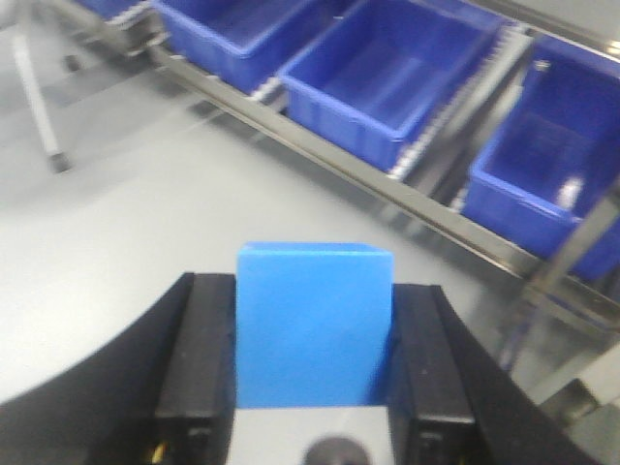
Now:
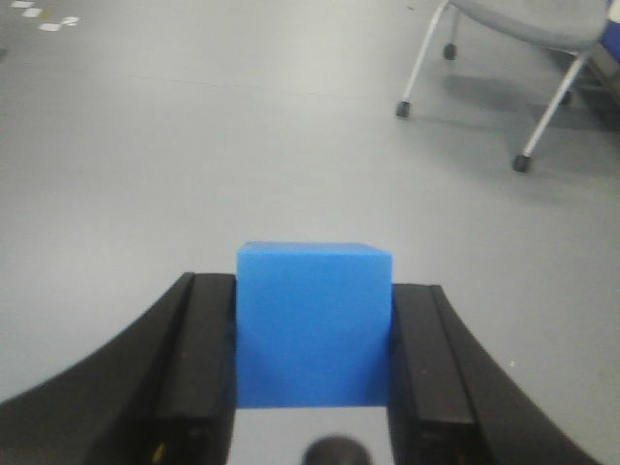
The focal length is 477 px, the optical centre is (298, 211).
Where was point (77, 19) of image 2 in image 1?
out of view
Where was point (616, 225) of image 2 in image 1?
hidden
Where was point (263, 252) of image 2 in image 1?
moved
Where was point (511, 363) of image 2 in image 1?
hidden
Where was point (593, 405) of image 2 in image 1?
[533, 390]
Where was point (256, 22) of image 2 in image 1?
hidden
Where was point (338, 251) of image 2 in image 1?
moved
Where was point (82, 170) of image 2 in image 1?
out of view
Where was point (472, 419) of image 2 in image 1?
on the gripper
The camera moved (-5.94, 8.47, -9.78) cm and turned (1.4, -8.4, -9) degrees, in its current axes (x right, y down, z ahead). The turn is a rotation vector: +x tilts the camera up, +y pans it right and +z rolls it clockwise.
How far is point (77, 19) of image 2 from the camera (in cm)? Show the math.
In image 1: out of view, so can't triangulate
Estimated depth: about 187.7 cm
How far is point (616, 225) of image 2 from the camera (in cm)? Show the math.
In image 1: hidden, so can't triangulate
Estimated depth: about 152.2 cm
